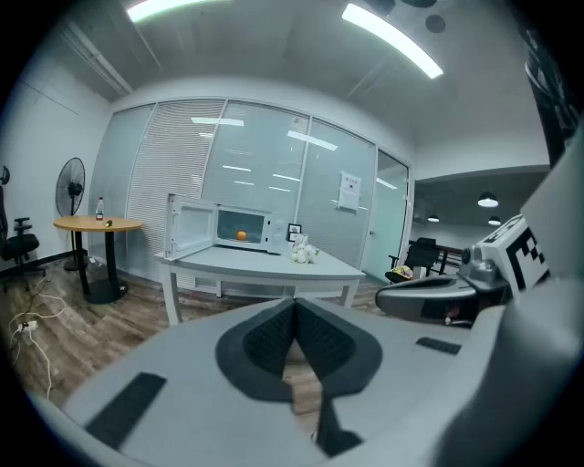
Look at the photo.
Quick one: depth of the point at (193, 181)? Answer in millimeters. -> Close to 1258 mm.
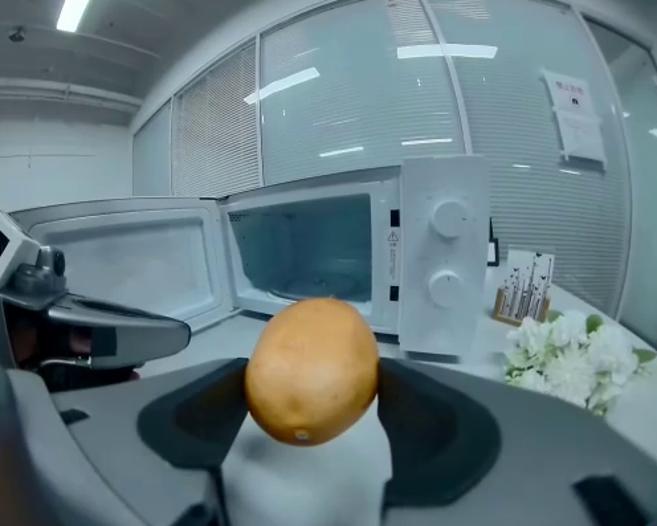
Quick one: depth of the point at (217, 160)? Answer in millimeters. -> Close to 1200 mm.
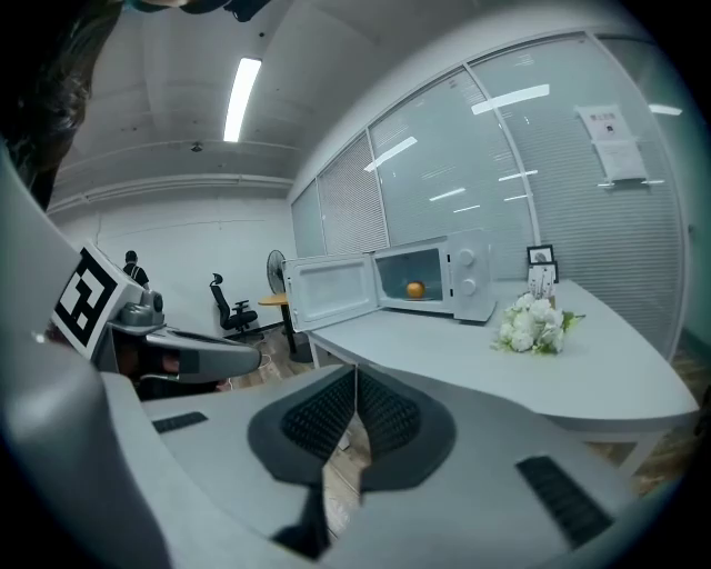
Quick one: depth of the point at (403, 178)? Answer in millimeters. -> Close to 1212 mm.
